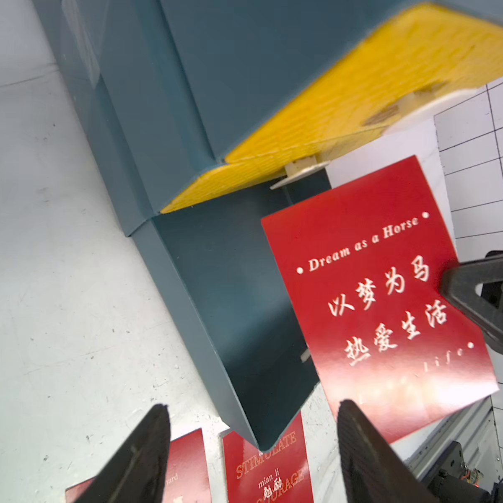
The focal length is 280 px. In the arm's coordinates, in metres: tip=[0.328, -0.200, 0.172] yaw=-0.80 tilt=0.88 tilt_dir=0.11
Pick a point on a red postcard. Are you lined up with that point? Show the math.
Red postcard: pixel (364, 250)
Going straight down, the gripper lands at: (128, 354)
Error right in the picture ≈ 0.080 m
Error up in the picture ≈ 0.061 m
Picture right, in the arm's axes = (cos(yaw), sin(yaw)) = (cos(-0.80), sin(-0.80)) = (0.697, -0.717)
Picture up, in the arm's axes = (-sin(yaw), cos(yaw)) = (0.717, 0.697)
Move = error right × picture right + error up × picture up = 0.080 × (0.697, -0.717) + 0.061 × (0.717, 0.697) = (0.099, -0.015) m
Goal = tip + move = (0.328, -0.200) + (0.099, -0.015) = (0.427, -0.215) m
Length of the move = √(0.099² + (-0.015)²) = 0.100 m
Lined up (within 0.02 m)? 0.100 ≥ 0.02, so no
